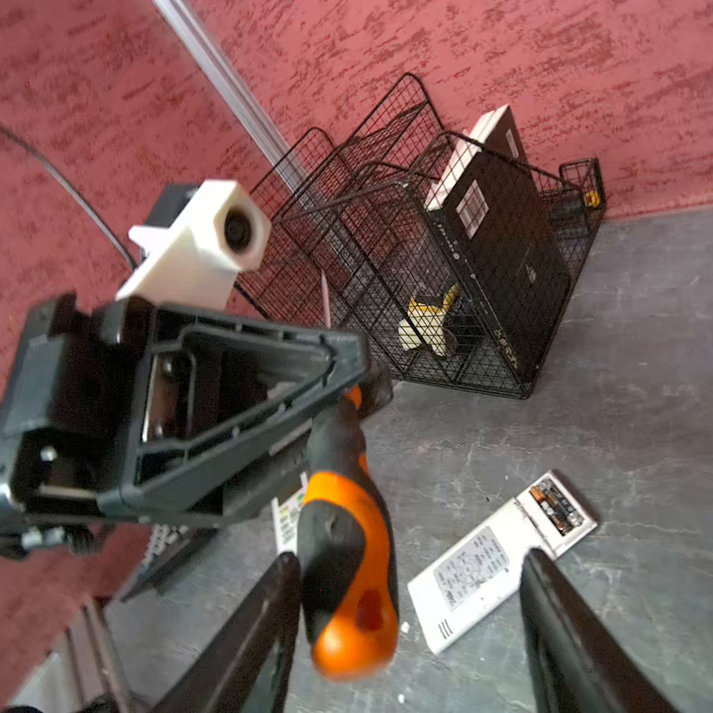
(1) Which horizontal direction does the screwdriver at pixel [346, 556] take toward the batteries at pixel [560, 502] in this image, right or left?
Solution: Right
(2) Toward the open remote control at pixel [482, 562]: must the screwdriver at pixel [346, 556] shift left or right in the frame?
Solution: Right
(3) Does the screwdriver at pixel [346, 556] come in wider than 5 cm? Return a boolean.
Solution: False
